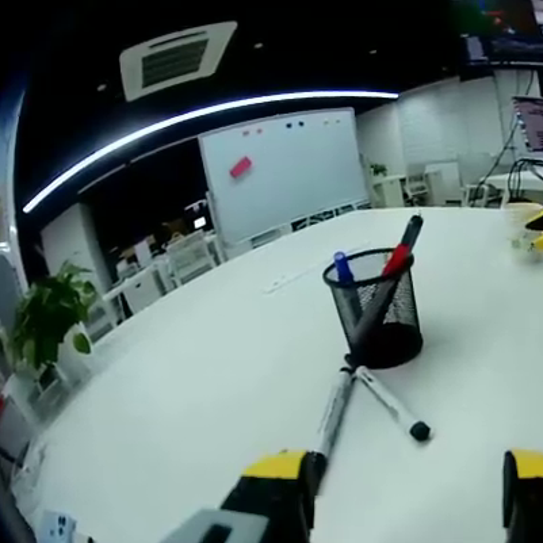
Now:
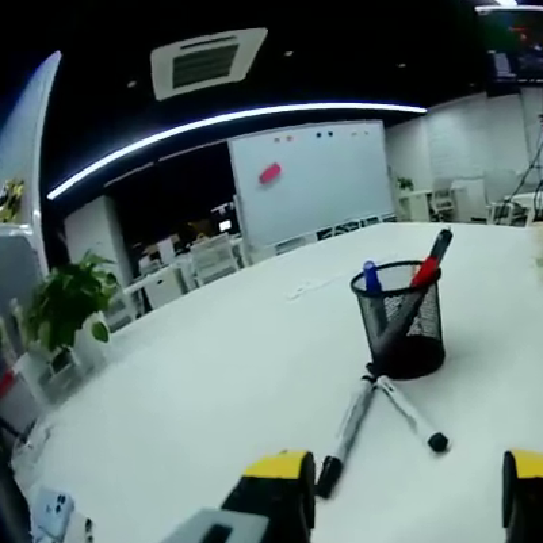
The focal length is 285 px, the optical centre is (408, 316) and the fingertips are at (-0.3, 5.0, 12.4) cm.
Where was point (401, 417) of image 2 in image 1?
[382, 407]
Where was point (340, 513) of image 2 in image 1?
[331, 509]
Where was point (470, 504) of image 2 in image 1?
[459, 494]
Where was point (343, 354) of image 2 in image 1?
[320, 346]
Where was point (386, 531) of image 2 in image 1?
[377, 524]
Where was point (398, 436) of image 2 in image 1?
[380, 427]
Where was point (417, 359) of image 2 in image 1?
[395, 347]
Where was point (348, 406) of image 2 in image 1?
[328, 400]
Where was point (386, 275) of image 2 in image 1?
[358, 264]
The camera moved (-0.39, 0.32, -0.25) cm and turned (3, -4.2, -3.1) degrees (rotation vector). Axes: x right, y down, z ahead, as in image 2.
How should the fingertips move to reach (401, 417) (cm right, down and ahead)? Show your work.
Match in image 1: (382, 407)
Lens distortion: small
With the camera's turn undone = (382, 407) rotated by (-3, 4.2, 3.1) degrees = (397, 422)
Parallax in y = 422 - 417 = 5 px, too small to triangulate
Depth by eye ≈ 23.6 cm
Right of the camera ≈ -0.6 cm
Down from the camera ≈ 8.8 cm
From the fingertips = (right, down, depth) - fingertips = (-0.6, 8.8, 23.6) - (-0.3, 5.0, 12.4) = (-0.3, 3.8, 11.2) cm
Between the fingers? no
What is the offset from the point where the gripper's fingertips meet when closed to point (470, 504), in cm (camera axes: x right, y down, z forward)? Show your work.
Match in image 1: (459, 494)
Lens distortion: too large to triangulate
Depth by eye ≈ 15.2 cm
Right of the camera ≈ 4.0 cm
Down from the camera ≈ 12.2 cm
From the fingertips = (right, down, depth) - fingertips = (4.0, 12.2, 15.2) - (-0.3, 5.0, 12.4) = (4.3, 7.2, 2.8) cm
Between the fingers? no
